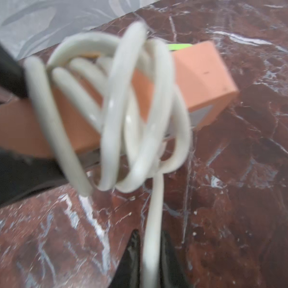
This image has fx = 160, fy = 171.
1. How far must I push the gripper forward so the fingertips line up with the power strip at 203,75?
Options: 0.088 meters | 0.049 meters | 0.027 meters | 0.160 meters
0.027 meters
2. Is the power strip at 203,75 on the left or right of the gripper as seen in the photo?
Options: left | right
right
